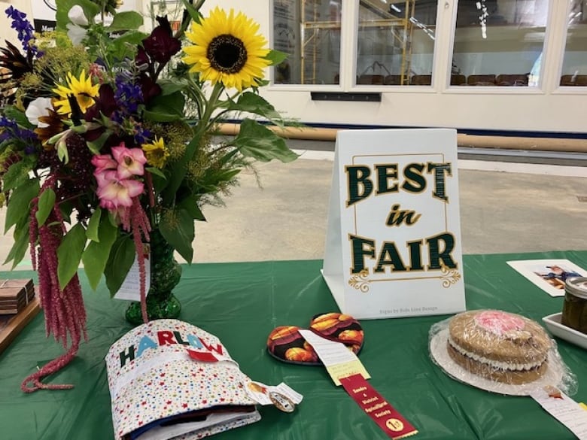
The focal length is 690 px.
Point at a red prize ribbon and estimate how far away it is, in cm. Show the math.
Location: (378, 408)
Opposite edges: (342, 377), (409, 436)
Span in pixels = sqrt((409 - 342)^2 + (436 - 377)^2) = 89 px
True span: about 13.1 cm
Distance = focal length * true span / span in pixels = 690 * 13.1 / 89 = 101.6 cm
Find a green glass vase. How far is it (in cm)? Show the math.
Location: (159, 283)
Opposite edges: (153, 319), (160, 232)
Span in pixels = sqrt((160 - 153)^2 + (319 - 232)^2) = 87 px
True span: about 15.1 cm
Distance = focal length * true span / span in pixels = 690 * 15.1 / 87 = 119.8 cm
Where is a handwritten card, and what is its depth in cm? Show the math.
Location: (336, 357)
Opposite edges: (299, 330), (369, 378)
Span in pixels = sqrt((369 - 299)^2 + (378 - 330)^2) = 85 px
True span: about 13.7 cm
Distance = focal length * true span / span in pixels = 690 * 13.7 / 85 = 111.2 cm
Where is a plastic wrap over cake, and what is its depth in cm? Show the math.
Location: (499, 352)
Opposite edges: (430, 334), (573, 374)
Span in pixels = sqrt((573 - 430)^2 + (374 - 334)^2) = 148 px
True span: about 23.2 cm
Distance = focal length * true span / span in pixels = 690 * 23.2 / 148 = 108.2 cm
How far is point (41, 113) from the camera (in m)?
0.980
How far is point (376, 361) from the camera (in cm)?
112.7
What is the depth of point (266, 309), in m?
1.301
